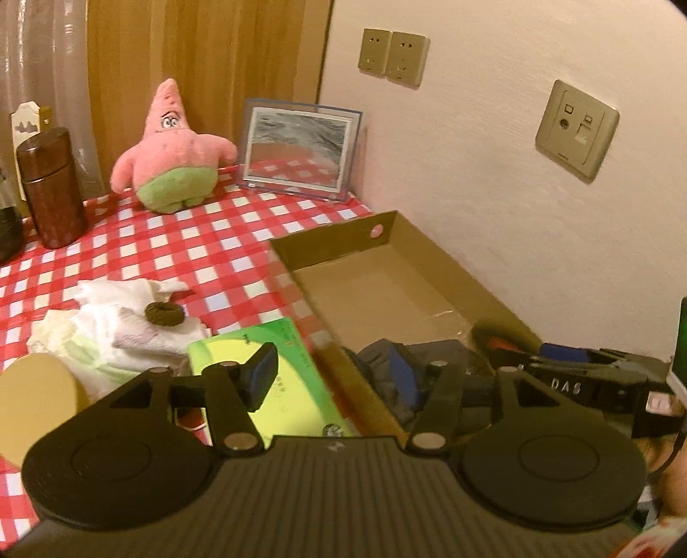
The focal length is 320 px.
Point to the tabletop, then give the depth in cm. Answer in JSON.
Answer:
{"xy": [193, 240], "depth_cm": 45.7}

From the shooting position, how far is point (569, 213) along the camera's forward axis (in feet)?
0.910

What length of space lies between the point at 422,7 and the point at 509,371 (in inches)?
19.62

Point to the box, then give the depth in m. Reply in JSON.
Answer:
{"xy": [385, 274], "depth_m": 0.452}

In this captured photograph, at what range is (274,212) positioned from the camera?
536mm

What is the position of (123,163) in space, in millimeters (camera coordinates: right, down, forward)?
(-348, -178, 422)

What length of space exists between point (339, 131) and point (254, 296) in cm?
32.4

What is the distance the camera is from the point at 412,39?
1.245ft

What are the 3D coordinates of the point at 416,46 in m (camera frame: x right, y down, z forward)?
(0.121, -0.335, 0.378)

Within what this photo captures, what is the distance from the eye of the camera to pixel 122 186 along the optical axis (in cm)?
43.4

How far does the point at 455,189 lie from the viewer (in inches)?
16.39

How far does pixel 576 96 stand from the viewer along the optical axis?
0.220 meters

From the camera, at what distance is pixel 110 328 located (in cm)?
23.7

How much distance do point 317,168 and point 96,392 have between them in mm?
489

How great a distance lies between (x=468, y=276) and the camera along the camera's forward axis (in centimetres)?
38.3

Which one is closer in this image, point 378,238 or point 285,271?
point 285,271

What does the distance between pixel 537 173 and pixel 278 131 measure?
1.399 feet

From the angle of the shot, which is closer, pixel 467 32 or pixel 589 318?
pixel 589 318

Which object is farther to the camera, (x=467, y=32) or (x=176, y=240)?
(x=176, y=240)
